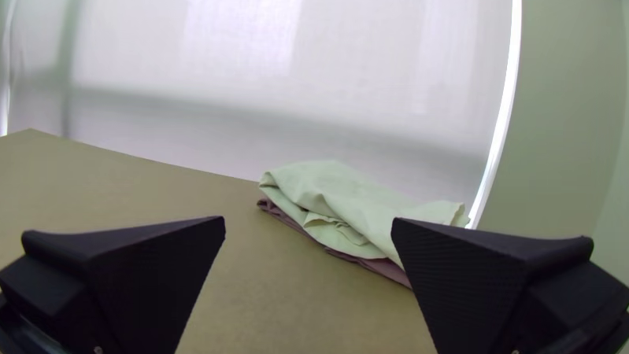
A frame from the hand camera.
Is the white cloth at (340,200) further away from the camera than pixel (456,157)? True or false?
False
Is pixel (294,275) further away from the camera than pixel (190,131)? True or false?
False
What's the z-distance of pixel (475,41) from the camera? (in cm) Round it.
57 centimetres
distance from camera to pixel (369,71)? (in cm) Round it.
59 centimetres
